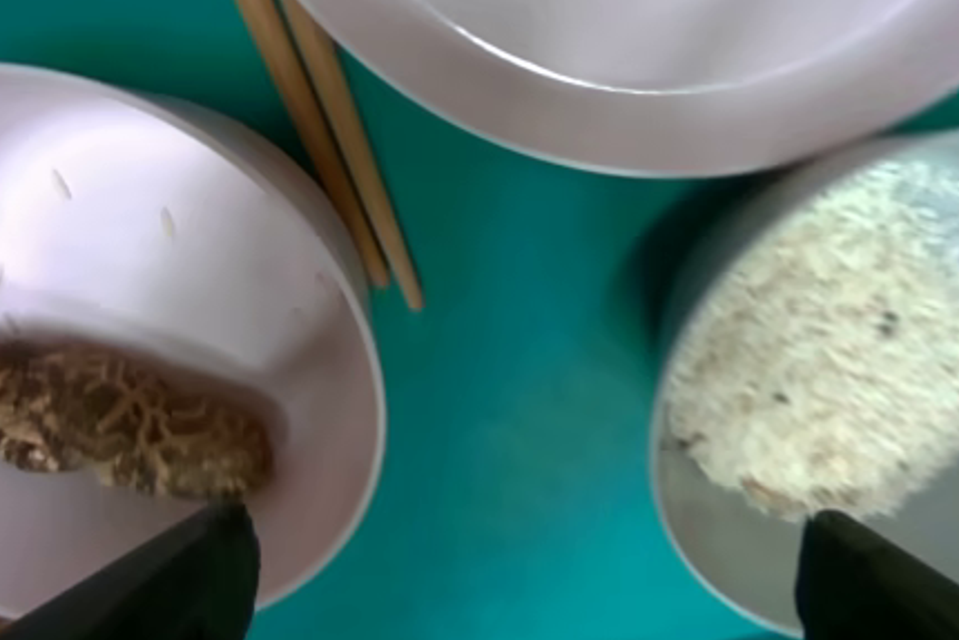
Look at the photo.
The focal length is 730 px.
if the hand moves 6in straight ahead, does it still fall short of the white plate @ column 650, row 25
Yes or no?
no
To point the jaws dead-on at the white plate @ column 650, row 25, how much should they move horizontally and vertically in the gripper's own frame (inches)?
Relative to where the gripper currently aims, the white plate @ column 650, row 25 lies 1.0in right and 2.1in up.
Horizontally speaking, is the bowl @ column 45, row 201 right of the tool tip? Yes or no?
no
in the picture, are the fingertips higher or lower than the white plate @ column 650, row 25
The fingertips are lower in the picture.
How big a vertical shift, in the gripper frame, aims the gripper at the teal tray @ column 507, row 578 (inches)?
Aligning the fingers with the teal tray @ column 507, row 578, as seen in the wrist camera, takes a vertical move of 4.0in down.
